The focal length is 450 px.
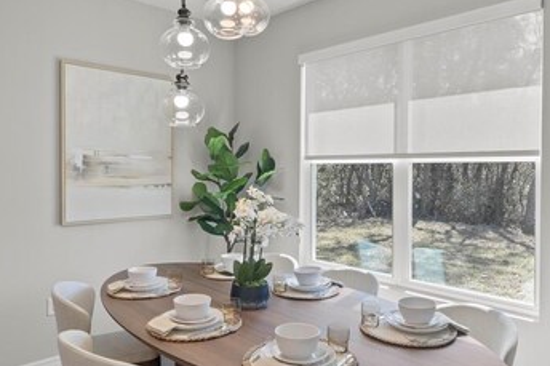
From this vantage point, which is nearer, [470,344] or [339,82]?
[470,344]

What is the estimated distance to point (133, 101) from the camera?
359 cm

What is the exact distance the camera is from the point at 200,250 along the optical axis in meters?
4.09

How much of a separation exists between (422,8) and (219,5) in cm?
171

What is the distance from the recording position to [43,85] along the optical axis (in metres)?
3.19

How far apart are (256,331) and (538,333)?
1.64m

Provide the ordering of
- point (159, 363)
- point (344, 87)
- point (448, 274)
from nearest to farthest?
point (159, 363), point (448, 274), point (344, 87)

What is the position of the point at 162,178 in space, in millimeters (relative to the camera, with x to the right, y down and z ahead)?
(-919, -42, 3765)

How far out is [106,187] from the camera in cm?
346

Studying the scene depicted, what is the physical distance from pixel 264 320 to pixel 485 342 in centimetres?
91

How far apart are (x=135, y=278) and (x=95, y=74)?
1850 mm

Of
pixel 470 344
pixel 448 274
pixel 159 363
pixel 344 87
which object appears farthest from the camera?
pixel 344 87

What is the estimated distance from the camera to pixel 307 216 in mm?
3720

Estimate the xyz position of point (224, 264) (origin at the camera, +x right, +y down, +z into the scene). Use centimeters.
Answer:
(-28, 46, 255)

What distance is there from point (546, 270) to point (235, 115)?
9.49ft

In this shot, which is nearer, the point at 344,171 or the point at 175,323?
the point at 175,323

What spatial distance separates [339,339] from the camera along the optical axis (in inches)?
59.1

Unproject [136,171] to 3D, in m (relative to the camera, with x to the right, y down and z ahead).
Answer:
(-1.08, -0.09, 3.62)

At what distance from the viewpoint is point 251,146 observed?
4.15 metres

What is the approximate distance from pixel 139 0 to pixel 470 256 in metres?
3.08

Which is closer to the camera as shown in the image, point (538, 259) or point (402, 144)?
point (538, 259)

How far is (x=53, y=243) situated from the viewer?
10.7 ft

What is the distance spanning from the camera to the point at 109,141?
347 centimetres
